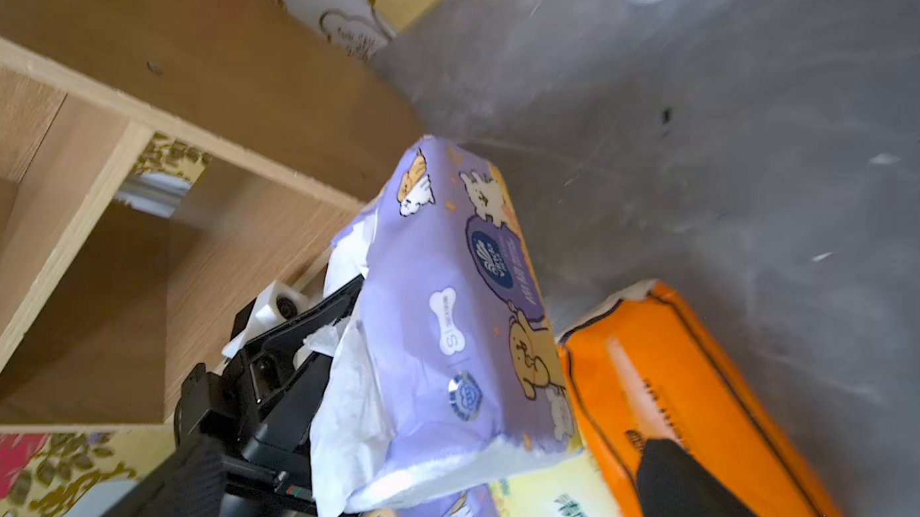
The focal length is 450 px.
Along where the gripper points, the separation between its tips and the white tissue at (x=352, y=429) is 54 mm.
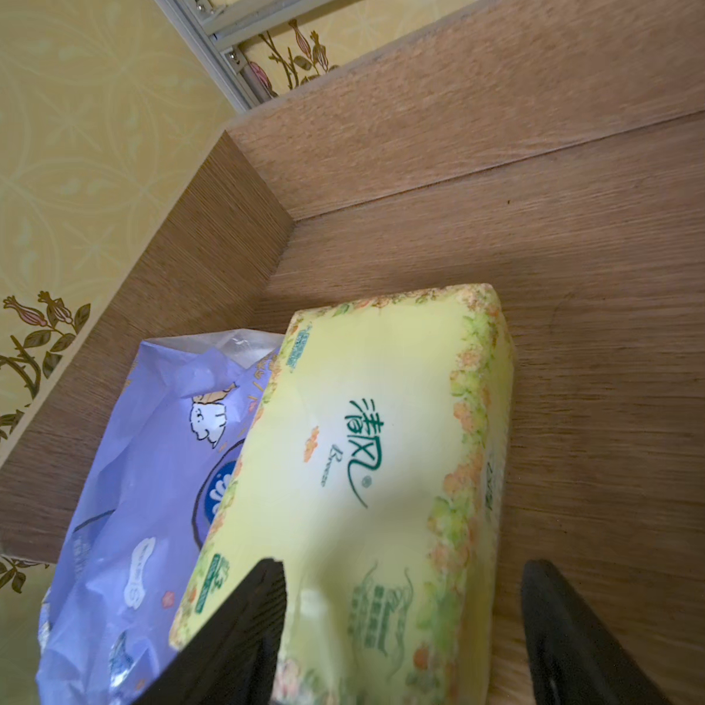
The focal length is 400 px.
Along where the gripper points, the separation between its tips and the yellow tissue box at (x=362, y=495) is 20 mm.
